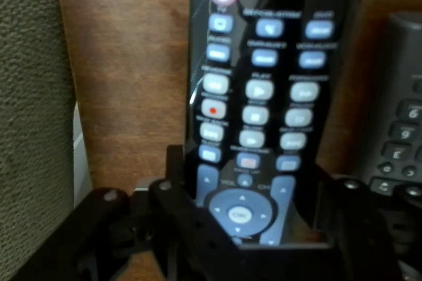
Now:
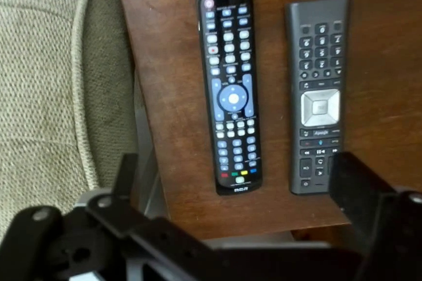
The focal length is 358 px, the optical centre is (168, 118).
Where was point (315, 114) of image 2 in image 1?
hidden
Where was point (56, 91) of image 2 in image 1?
out of view
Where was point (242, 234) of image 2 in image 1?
out of view
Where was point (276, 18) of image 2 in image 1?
[357, 39]
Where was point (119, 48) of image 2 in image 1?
[33, 41]
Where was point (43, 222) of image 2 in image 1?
on the gripper
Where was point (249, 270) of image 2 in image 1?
on the gripper
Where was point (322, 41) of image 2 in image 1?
out of view
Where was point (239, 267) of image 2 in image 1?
on the gripper
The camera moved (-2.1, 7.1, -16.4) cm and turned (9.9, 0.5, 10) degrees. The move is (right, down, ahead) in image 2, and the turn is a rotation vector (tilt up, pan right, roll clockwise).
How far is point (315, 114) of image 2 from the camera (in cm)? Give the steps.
In image 1: hidden, so can't triangulate
Depth by eye: about 33.1 cm
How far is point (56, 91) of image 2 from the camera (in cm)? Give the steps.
In image 1: out of view, so can't triangulate
Depth by eye: about 26.1 cm
